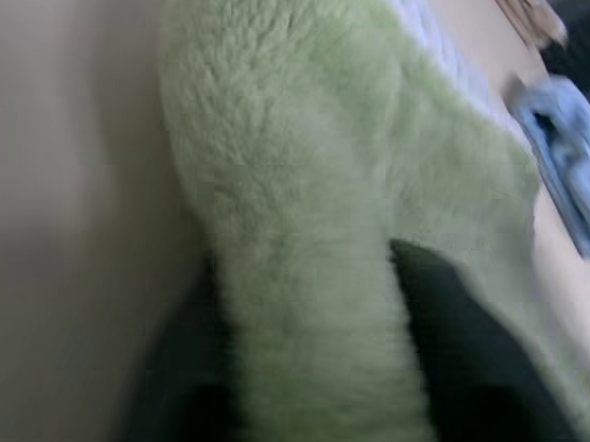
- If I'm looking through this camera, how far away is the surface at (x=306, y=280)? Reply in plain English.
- The surface at (x=306, y=280) lies at roughly 2.5 inches from the camera.
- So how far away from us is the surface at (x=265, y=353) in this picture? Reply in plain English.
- The surface at (x=265, y=353) appears at a camera distance of 2.4 inches.
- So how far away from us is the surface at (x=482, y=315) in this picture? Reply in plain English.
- The image puts the surface at (x=482, y=315) at a depth of 2.7 inches.
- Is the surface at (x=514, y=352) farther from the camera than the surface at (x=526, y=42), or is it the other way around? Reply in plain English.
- Checking the surface at (x=514, y=352) against the surface at (x=526, y=42), the farther from the camera turns out to be the surface at (x=526, y=42).
